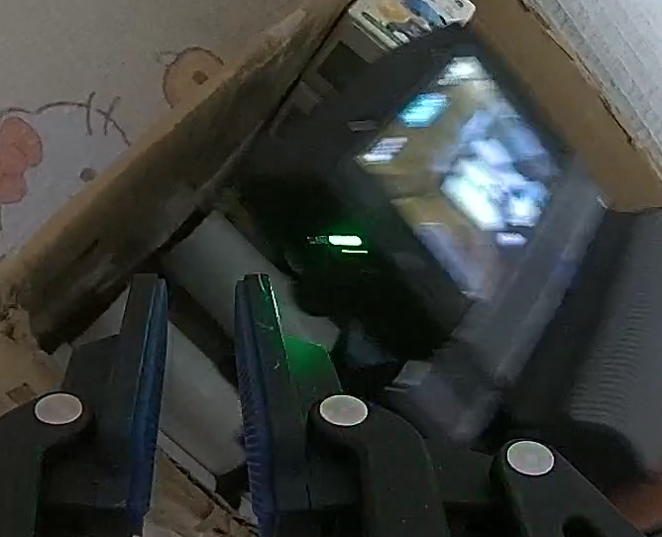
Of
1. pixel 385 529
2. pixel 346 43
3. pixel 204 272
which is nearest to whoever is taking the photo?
pixel 385 529

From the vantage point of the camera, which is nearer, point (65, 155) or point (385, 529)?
point (385, 529)

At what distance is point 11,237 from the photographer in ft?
0.924

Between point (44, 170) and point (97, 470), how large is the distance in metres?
0.270

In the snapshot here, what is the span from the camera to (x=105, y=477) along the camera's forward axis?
0.074 meters

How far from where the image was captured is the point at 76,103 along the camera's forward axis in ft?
1.053

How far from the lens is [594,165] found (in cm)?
33.1

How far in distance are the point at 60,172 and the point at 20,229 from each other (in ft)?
0.135

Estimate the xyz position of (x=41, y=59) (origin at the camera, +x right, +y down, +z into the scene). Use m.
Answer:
(-0.168, -0.119, 0.311)

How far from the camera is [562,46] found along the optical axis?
0.301 meters

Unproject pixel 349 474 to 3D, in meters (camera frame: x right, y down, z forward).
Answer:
(0.003, 0.028, 0.081)

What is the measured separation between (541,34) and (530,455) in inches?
10.91

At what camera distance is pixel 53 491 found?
0.230 feet

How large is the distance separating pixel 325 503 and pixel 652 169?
32.3 cm

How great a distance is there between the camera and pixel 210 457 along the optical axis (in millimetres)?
278

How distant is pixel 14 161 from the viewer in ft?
0.954

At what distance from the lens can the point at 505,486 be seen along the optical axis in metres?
0.077

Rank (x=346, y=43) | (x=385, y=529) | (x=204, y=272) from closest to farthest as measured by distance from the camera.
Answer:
(x=385, y=529), (x=346, y=43), (x=204, y=272)

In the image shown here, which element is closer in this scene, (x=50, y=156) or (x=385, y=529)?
(x=385, y=529)

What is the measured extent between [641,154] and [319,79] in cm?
19.9

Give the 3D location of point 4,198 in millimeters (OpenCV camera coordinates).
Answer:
(-169, -32, 283)

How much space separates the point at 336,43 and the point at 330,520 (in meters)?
0.210

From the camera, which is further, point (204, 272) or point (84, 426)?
point (204, 272)
